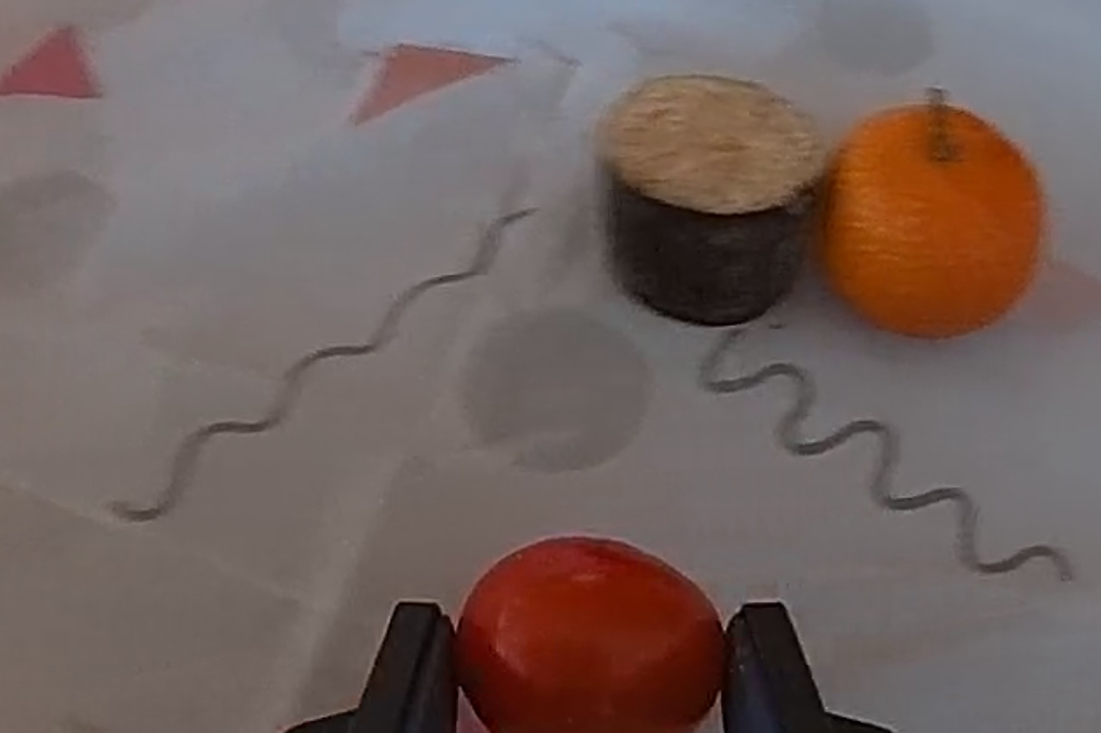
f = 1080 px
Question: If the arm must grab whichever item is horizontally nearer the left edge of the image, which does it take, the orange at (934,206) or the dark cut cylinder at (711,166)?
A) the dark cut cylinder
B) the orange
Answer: A

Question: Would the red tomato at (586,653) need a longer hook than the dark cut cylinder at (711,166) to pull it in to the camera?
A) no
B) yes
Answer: A

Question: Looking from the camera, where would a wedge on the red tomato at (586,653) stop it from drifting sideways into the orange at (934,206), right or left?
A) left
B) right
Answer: B

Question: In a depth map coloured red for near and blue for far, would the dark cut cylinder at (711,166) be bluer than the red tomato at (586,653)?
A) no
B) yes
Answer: B

